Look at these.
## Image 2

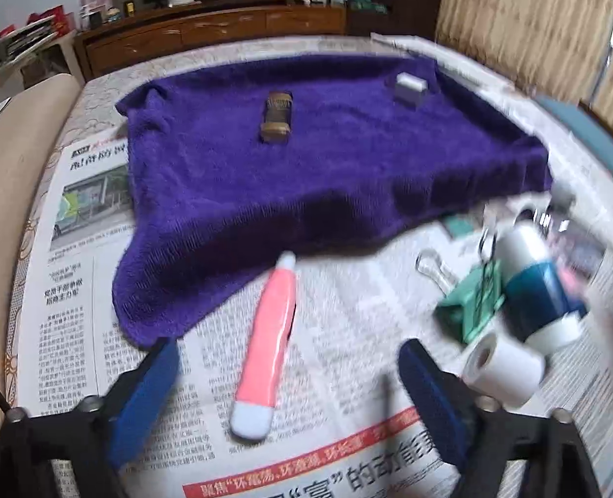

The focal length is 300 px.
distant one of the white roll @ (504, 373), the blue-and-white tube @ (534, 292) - the blue-and-white tube
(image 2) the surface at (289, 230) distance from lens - 140 mm
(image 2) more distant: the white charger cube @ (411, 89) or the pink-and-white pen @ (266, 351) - the white charger cube
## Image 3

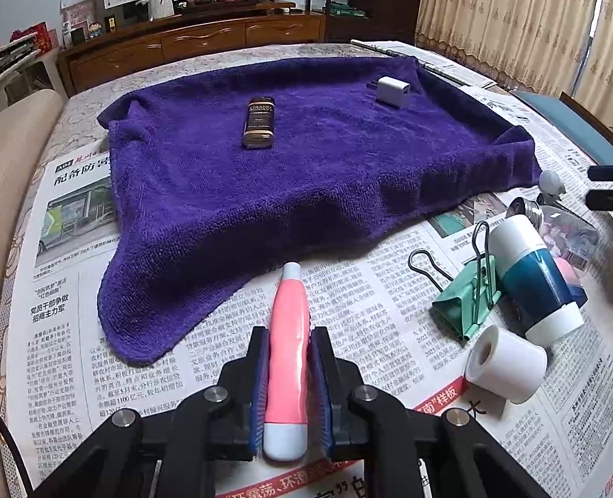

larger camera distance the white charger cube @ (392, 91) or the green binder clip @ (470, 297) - the white charger cube
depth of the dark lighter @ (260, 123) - 219 mm
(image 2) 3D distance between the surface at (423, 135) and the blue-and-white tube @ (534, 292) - 170 mm
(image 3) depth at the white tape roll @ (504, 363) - 98 mm
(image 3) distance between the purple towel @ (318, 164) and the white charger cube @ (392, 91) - 150 mm
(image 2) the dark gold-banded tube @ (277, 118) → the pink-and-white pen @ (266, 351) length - 178 mm
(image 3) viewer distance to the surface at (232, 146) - 212 mm
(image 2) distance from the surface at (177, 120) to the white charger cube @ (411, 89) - 226 mm
